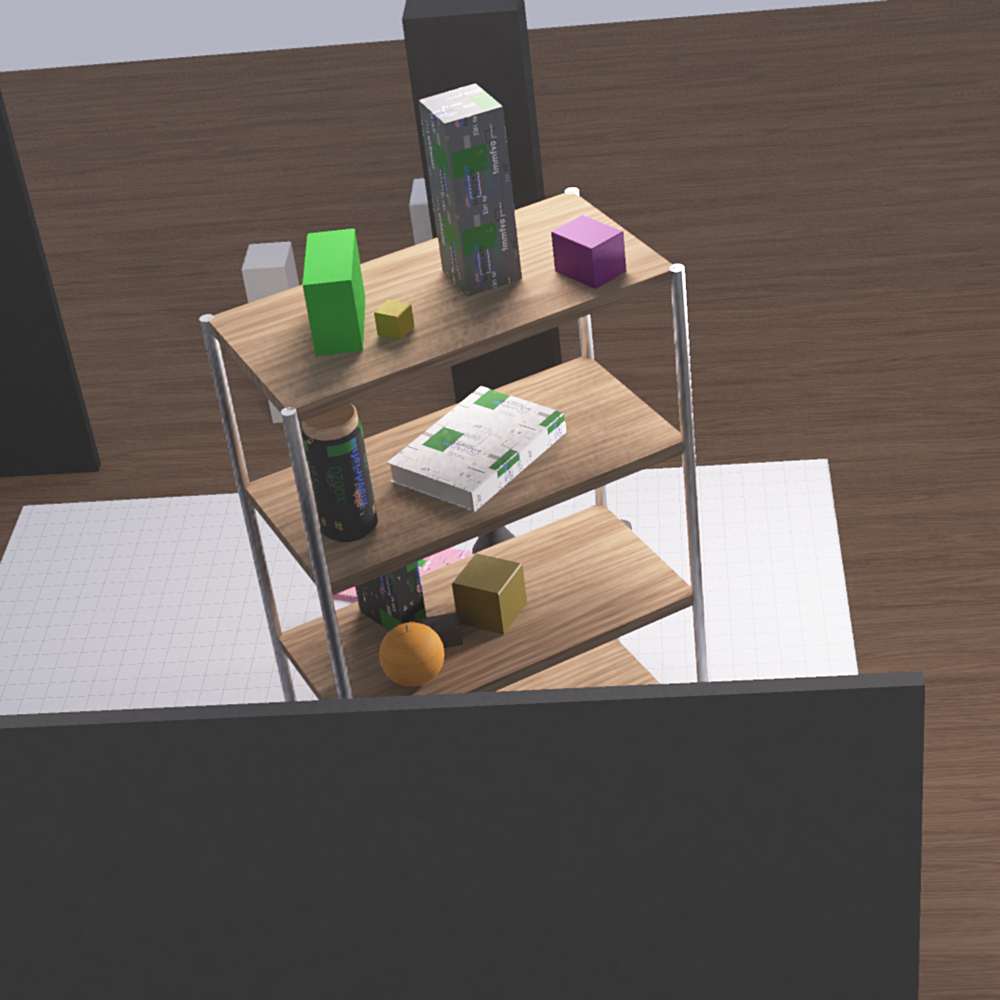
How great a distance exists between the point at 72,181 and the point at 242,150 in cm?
53.5

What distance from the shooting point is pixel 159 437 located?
16.671ft

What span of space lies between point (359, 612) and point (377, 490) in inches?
9.52

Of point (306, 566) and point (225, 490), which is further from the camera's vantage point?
point (225, 490)

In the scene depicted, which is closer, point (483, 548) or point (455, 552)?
point (483, 548)

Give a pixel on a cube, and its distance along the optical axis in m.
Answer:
(394, 319), 2.135 m

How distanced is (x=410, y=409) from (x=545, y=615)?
2.635m

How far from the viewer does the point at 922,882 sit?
3628mm

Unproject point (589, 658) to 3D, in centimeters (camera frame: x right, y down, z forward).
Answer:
(12.1, 21.4, 274.3)

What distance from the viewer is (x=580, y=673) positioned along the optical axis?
2.720 meters

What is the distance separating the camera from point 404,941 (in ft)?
7.123

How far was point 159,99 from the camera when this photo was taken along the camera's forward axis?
6761 millimetres

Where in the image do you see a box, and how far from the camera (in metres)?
(334,292), 2.096 metres

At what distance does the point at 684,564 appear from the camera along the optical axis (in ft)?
9.565

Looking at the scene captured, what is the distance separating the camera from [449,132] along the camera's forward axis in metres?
2.095

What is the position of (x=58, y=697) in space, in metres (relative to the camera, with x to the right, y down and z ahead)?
(-0.613, 0.274, 2.823)

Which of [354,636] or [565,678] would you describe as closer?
[354,636]

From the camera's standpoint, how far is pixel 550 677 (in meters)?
2.720

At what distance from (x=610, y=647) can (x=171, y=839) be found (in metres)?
0.835
